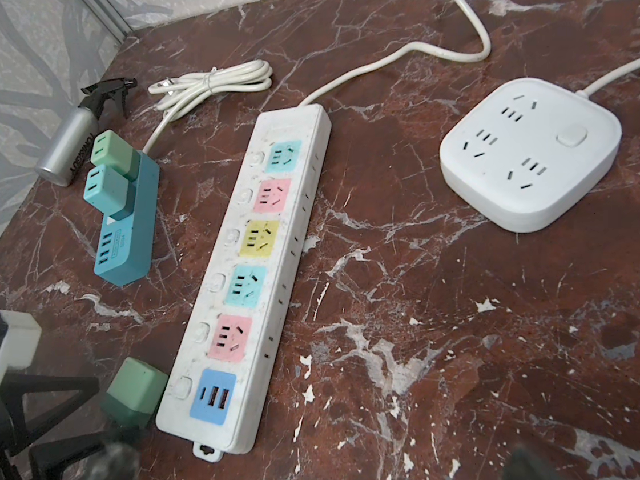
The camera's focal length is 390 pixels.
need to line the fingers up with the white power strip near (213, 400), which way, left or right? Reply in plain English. The white power strip near (213, 400) lies to the gripper's left.
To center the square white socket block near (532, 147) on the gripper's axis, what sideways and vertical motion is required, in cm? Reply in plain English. The in-plane displacement from the gripper axis to the square white socket block near (532, 147) amounts to 15.9 centimetres right and 2.1 centimetres up.
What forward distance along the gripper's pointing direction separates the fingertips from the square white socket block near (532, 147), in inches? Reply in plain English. The along-axis distance from the fingertips to the square white socket block near (532, 147) works out to 8.3 inches.
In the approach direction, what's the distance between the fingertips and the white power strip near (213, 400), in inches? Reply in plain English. The approach-axis offset between the TCP and the white power strip near (213, 400) is 6.0 inches.
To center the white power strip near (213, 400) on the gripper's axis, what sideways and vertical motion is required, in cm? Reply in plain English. The sideways and vertical offset from the gripper's axis to the white power strip near (213, 400) is 7.5 centimetres left and 14.5 centimetres down.
